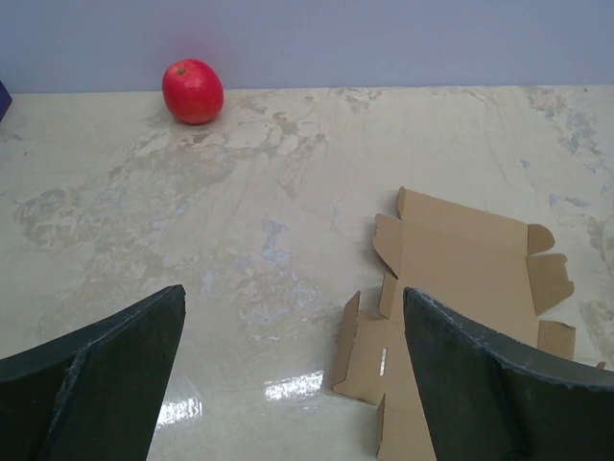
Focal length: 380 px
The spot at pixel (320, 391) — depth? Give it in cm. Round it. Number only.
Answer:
37
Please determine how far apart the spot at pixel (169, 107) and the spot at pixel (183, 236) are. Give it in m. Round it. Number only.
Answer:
0.18
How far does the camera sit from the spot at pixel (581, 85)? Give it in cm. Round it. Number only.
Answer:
72
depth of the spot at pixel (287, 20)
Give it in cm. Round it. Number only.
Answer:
49
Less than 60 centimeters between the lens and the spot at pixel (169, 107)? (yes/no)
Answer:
Yes
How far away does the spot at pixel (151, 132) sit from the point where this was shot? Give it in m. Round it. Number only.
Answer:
0.49
